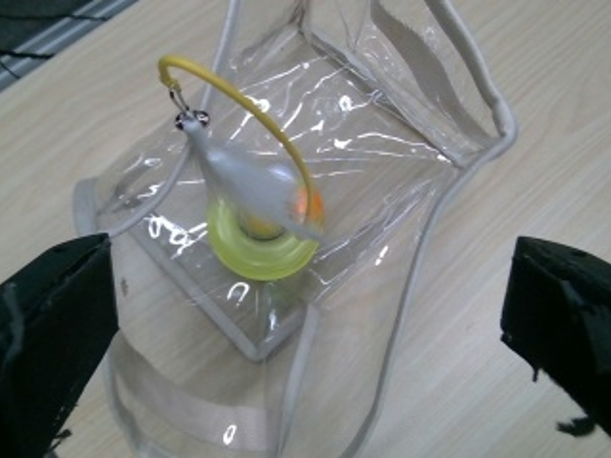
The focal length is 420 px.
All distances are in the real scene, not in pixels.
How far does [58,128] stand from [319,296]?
0.276 meters

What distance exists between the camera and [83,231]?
7.11 inches

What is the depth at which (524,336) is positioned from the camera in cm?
9.2

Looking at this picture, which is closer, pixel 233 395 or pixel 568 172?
pixel 233 395

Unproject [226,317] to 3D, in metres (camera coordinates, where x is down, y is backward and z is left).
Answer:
(0.071, -0.327, 0.064)

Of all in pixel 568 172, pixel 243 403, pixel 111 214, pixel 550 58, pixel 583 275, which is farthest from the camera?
pixel 550 58

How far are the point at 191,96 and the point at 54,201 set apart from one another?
150 millimetres

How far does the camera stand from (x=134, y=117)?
36.3cm

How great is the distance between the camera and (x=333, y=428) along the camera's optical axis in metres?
0.317

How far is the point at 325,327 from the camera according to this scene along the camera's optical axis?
334mm

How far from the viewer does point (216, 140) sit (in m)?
0.364

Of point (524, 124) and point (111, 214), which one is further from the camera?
point (524, 124)

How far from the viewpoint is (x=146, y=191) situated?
34.6cm

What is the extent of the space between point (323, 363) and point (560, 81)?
0.336m

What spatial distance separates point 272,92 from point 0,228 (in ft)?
0.864

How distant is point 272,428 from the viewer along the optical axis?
0.244m

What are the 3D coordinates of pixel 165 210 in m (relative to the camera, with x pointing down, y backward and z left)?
(-0.016, -0.345, 0.120)

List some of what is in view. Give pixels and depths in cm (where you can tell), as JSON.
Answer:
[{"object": "yellow tape roll", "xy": [264, 250], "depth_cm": 29.5}, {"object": "clear plastic pouch", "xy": [316, 191]}]
